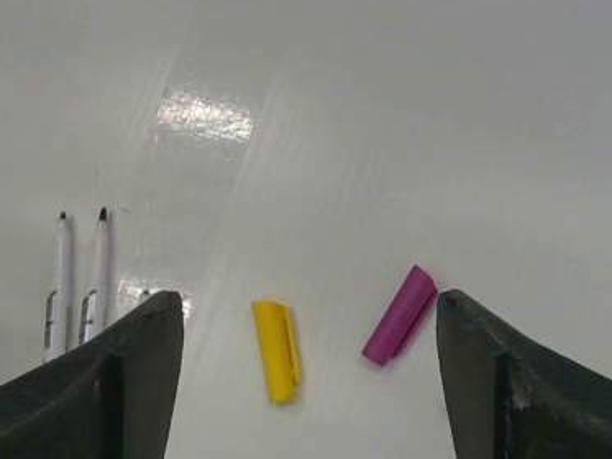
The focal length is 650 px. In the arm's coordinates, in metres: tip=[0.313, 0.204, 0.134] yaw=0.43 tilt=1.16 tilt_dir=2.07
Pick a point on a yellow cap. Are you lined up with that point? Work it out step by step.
Yellow cap: pixel (274, 327)
Where the gripper would land if lowered straight down: (359, 349)
Gap right in the image ≈ -0.033 m
Gap up in the image ≈ 0.009 m
Image right, in the arm's axes = (cos(yaw), sin(yaw)) = (cos(0.43), sin(0.43)) = (0.909, 0.417)
Image up, in the arm's axes = (-sin(yaw), cos(yaw)) = (-0.417, 0.909)
Move = gap right · image right + gap up · image up = -0.033 · (0.909, 0.417) + 0.009 · (-0.417, 0.909) = (-0.034, -0.006) m
Goal = tip + move = (0.313, 0.204) + (-0.034, -0.006) = (0.279, 0.198) m
Distance to move = √((-0.034)² + (-0.006)²) = 0.035 m
Lined up (within 0.02 m)? 0.035 ≥ 0.02, so no
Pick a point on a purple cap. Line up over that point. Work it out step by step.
Purple cap: pixel (412, 302)
Where the gripper would land if lowered straight down: (359, 349)
Gap right in the image ≈ 0.022 m
Gap up in the image ≈ 0.017 m
Image right, in the arm's axes = (cos(yaw), sin(yaw)) = (cos(0.43), sin(0.43)) = (0.909, 0.417)
Image up, in the arm's axes = (-sin(yaw), cos(yaw)) = (-0.417, 0.909)
Move = gap right · image right + gap up · image up = 0.022 · (0.909, 0.417) + 0.017 · (-0.417, 0.909) = (0.013, 0.025) m
Goal = tip + move = (0.313, 0.204) + (0.013, 0.025) = (0.326, 0.229) m
Distance to move = √(0.013² + 0.025²) = 0.028 m
Lined up to begin with (within 0.02 m)? 0.028 ≥ 0.02, so no
